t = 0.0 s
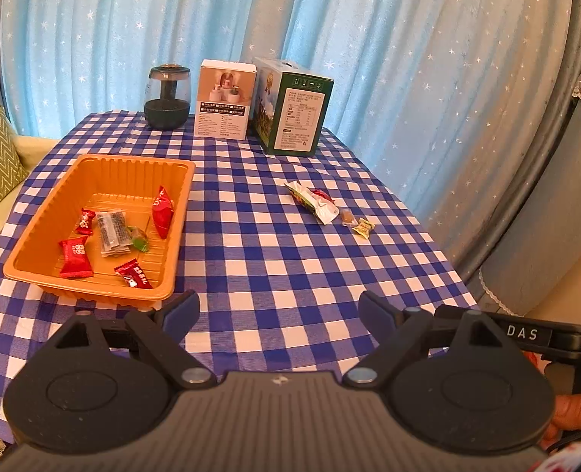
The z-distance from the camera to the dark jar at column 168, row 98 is 24 in.
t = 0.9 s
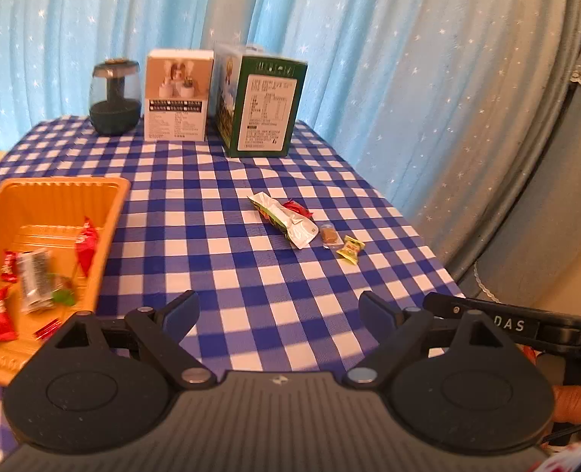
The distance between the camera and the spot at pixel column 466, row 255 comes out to 47 in.
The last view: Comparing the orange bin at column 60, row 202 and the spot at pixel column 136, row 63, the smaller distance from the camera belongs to the orange bin at column 60, row 202.
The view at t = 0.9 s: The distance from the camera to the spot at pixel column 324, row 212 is 18 in.
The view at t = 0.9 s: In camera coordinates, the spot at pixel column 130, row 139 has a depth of 20 in.
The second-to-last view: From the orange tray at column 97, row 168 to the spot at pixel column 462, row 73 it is 44 in.
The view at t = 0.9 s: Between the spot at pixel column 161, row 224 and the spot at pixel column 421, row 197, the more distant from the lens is the spot at pixel column 421, row 197.
